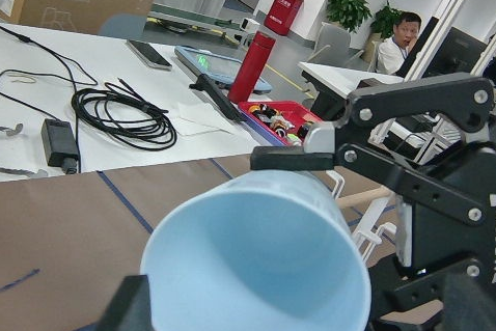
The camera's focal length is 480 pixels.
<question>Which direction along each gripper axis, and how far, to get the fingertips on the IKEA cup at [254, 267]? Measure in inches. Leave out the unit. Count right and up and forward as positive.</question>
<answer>(-0.7, -1.4, 3.6)</answer>
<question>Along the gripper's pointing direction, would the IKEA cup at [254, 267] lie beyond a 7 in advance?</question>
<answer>No</answer>
